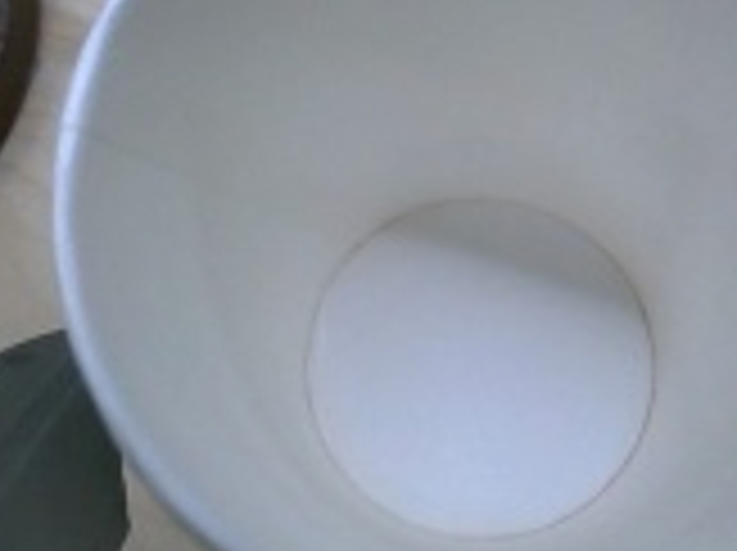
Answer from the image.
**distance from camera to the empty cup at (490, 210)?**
Somewhere near 15.5cm.

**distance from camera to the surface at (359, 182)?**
Somewhere near 12.8cm.

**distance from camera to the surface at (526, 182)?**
Somewhere near 14.7cm.

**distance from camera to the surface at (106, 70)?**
Somewhere near 9.0cm.

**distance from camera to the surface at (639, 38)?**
Somewhere near 11.1cm.

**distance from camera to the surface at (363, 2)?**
Somewhere near 11.1cm.

